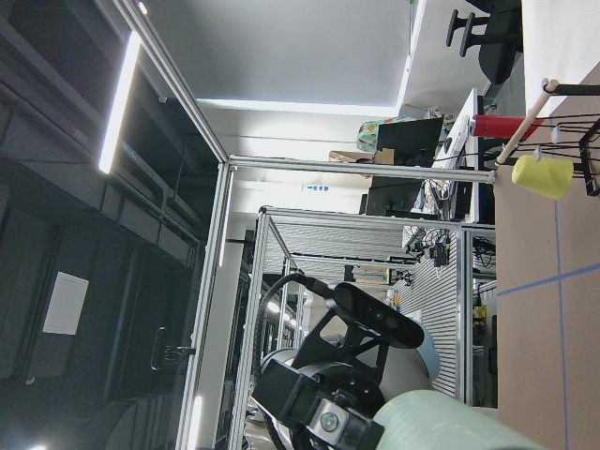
1. Find the distance between pixel (x=588, y=55) and the camera.
Approximately 1.09 m.
2. How far does pixel (x=466, y=318) lie from the point of view of this shot?
1.88 m or so.
3. what depth is pixel (x=524, y=273) at
1.15 m.
4. Is the camera more than 1 m away from pixel (x=516, y=197)? Answer yes or no.
yes
5. Between pixel (x=283, y=374) and pixel (x=197, y=341), what's closest to the camera?
Should be pixel (x=283, y=374).
6. How far is pixel (x=427, y=149) from me, looking through this camera?
It's 2.26 m away.
7. Estimate, in the real 3D scene, the distance from pixel (x=197, y=341) to pixel (x=588, y=55).
It comes to 1.38 m.
